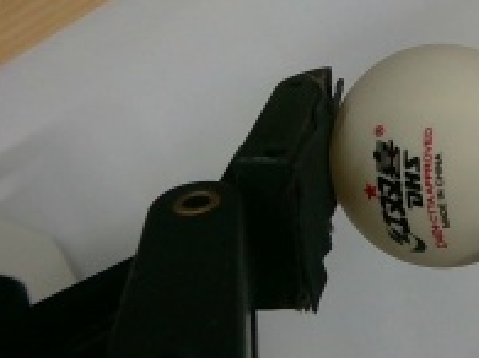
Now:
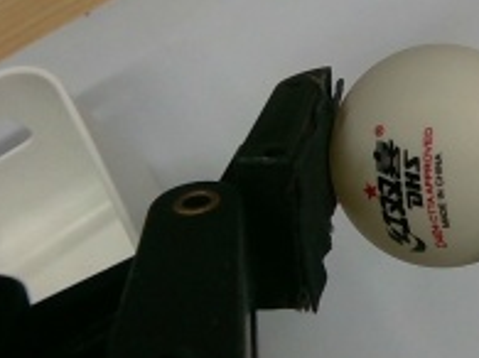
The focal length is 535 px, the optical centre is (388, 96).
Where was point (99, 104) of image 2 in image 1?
[8, 172]
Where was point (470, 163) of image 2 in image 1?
moved
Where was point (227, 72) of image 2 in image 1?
[146, 132]
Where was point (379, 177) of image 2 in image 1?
on the gripper
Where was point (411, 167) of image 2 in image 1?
moved
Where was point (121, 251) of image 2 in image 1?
hidden
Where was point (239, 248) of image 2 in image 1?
on the gripper
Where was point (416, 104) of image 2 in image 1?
moved
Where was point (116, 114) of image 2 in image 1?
[27, 182]
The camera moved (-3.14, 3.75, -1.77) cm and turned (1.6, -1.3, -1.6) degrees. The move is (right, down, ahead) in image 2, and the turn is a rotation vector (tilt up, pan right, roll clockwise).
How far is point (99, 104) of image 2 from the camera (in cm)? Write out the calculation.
Match in image 1: (8, 172)
Lens distortion: small
With the camera's turn undone = (8, 172) rotated by (-1.6, 1.3, 1.6) degrees = (22, 176)
Shift in x = 22 - 99 = -77 px
Pixels from centre = 22 - 388 = -366 px
Depth = (focal length * move right - pixels from centre * move ahead) / shift = (535 * (-3.14) - (-366) * (-1.77)) / (-77) = (-1679.9 - 647.82) / (-77) = -2327.72 / (-77) = 30.2 cm
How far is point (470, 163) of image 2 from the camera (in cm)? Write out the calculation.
Match in image 1: it moved, so can't triangulate
Depth ≈ 8.3 cm
